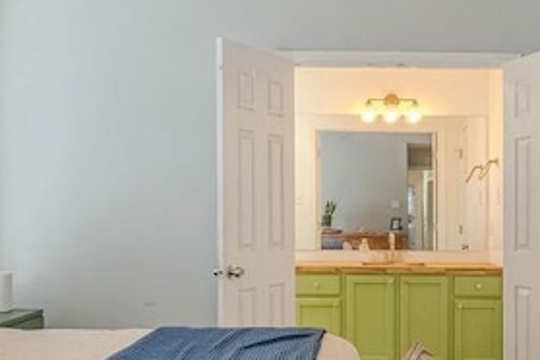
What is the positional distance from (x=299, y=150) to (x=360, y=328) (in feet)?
5.03

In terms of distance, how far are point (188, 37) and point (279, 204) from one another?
1.06 meters

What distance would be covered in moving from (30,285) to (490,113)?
3.46 m

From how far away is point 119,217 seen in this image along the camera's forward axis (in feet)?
12.0

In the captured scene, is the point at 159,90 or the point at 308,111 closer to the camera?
the point at 159,90

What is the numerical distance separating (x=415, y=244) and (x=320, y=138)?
1.16 m

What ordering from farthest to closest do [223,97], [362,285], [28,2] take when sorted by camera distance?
[362,285], [28,2], [223,97]

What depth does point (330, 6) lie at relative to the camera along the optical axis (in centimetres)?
353

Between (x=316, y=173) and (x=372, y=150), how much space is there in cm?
50

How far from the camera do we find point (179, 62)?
3.64 metres

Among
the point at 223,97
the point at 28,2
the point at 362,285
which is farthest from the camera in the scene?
the point at 362,285

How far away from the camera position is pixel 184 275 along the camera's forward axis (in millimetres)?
3609

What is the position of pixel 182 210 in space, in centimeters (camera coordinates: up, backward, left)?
(-17, -361, 47)

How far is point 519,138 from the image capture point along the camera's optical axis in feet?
10.9

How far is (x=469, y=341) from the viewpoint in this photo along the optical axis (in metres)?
4.30

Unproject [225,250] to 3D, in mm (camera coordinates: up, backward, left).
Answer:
(-356, -3203, 209)

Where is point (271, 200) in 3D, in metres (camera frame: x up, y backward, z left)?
(-0.11, -3.46, -0.02)

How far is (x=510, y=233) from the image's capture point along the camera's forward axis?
3360 mm

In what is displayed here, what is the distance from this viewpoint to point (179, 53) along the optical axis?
3640 mm

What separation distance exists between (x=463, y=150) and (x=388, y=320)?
1.50 m

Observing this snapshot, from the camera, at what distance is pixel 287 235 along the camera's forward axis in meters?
3.54

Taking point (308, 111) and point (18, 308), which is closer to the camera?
point (18, 308)

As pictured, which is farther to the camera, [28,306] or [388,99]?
[388,99]
